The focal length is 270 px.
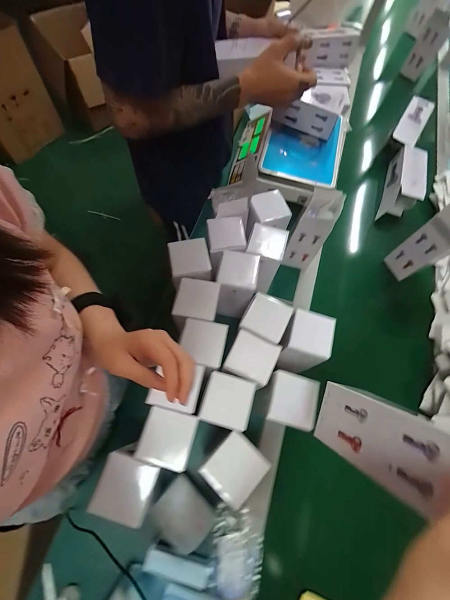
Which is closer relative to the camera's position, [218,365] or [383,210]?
[218,365]

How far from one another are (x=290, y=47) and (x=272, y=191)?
0.234 metres

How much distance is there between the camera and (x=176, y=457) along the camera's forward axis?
0.382 metres

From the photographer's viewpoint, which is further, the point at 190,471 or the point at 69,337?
the point at 190,471

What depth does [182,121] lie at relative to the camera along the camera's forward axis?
1.576 feet

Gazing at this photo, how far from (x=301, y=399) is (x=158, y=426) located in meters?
0.218

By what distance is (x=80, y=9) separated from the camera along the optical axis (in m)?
1.293

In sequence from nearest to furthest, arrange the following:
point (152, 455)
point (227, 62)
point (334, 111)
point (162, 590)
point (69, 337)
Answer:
point (69, 337)
point (152, 455)
point (162, 590)
point (227, 62)
point (334, 111)

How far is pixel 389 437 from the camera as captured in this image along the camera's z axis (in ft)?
0.844

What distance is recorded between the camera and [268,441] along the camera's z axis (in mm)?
531

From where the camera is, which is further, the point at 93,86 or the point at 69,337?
the point at 93,86

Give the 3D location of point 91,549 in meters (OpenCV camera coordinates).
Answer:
(-0.231, 0.431, 0.473)

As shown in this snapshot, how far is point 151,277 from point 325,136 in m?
0.581

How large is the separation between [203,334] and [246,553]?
391mm

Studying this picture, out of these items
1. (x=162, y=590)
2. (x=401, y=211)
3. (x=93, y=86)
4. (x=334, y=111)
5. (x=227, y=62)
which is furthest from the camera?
(x=93, y=86)

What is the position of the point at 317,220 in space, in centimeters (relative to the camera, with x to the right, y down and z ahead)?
(17.9, -15.4, 53.1)

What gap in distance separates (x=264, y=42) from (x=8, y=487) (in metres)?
0.717

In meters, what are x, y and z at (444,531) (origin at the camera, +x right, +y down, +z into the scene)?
(0.130, 0.137, 0.162)

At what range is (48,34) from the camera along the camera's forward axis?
4.469 feet

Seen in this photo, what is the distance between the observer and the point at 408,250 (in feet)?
2.126

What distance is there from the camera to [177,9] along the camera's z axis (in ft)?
1.260

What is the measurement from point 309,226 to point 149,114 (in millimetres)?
340

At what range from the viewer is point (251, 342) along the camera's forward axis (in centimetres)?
45.3
